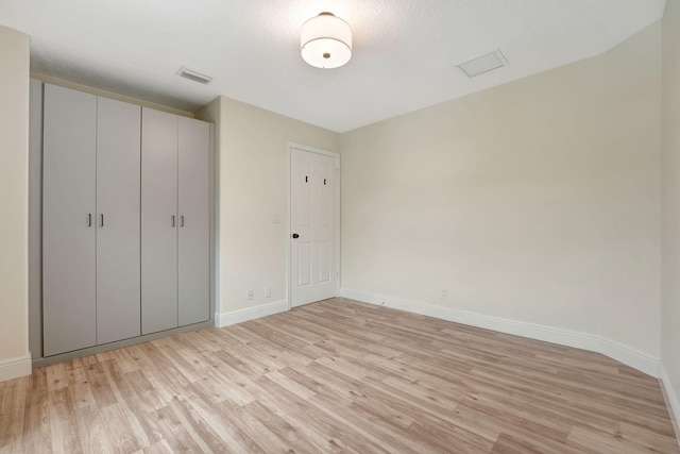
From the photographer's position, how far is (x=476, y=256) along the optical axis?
128 inches

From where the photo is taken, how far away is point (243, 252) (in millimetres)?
3496

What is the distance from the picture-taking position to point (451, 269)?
3443 millimetres

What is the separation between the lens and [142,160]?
9.33 ft

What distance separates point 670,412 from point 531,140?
226 cm

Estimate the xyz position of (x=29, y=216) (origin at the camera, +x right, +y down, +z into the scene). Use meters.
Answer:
(-2.43, -0.08, 2.28)

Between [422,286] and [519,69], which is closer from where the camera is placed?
[519,69]

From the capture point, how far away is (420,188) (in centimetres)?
373

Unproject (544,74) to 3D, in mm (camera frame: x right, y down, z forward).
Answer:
(1946, -1445, 2775)

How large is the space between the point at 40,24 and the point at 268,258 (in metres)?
2.77

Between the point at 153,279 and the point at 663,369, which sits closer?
the point at 663,369

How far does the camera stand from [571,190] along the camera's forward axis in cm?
265

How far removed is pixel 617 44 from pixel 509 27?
1.05m

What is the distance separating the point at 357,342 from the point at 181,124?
2.90 metres

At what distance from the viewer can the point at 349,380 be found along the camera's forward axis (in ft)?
6.98

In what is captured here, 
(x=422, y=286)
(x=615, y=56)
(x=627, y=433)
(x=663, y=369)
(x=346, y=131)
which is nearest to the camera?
(x=627, y=433)

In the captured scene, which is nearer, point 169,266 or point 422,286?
point 169,266

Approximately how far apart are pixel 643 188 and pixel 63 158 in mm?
4683

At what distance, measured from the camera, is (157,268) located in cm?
295

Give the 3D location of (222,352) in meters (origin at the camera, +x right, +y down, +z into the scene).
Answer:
(-1.05, 1.12, 2.62)

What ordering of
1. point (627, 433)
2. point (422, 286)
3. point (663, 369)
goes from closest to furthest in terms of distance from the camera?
point (627, 433) → point (663, 369) → point (422, 286)

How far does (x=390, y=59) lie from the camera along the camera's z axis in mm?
2537

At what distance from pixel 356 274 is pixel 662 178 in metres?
3.34
